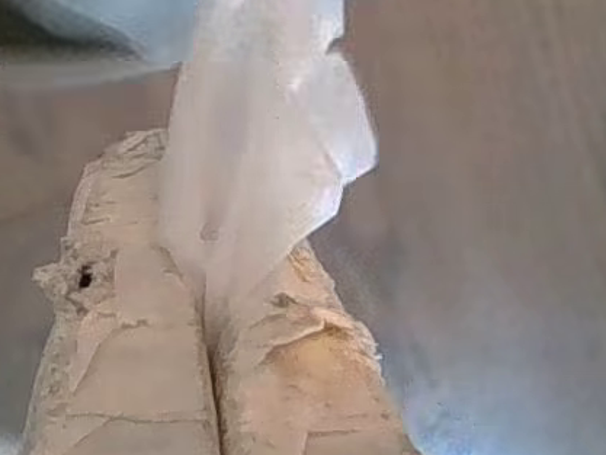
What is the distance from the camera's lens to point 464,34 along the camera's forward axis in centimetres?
51.1

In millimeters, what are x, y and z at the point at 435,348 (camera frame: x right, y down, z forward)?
(81, 78, 636)

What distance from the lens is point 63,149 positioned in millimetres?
515

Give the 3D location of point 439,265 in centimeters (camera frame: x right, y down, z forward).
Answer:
(7.8, 2.3, 59.7)

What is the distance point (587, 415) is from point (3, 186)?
42.2cm

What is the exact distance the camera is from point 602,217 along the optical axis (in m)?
0.59

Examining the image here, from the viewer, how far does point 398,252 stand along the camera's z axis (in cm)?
58.7

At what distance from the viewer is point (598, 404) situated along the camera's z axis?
0.68 m

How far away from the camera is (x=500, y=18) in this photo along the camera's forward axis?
20.04 inches

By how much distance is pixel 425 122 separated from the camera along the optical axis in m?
0.54

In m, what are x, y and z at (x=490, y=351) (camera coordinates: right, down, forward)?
(0.115, 0.080, 0.640)

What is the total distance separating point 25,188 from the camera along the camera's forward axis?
0.53 m

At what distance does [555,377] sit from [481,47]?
25.0 centimetres

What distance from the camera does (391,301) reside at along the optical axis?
1.997 ft
